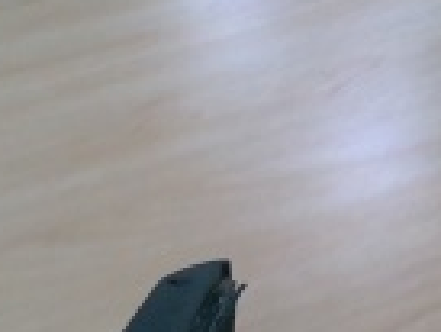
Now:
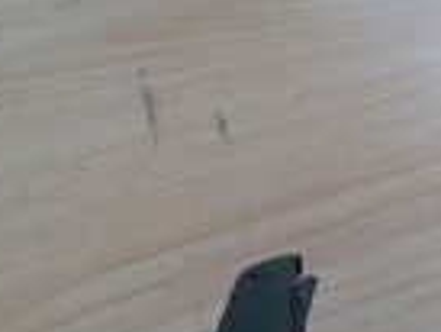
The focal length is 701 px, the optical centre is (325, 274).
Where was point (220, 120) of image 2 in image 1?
out of view
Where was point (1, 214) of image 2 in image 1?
out of view
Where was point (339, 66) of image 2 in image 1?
out of view
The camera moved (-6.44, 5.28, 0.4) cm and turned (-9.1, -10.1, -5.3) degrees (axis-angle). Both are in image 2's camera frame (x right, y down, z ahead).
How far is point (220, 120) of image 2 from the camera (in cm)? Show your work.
Match in image 1: out of view, so can't triangulate
Depth by eye ≈ 22.1 cm
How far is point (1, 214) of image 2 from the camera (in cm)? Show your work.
Match in image 1: out of view, so can't triangulate
Depth by eye ≈ 20.4 cm
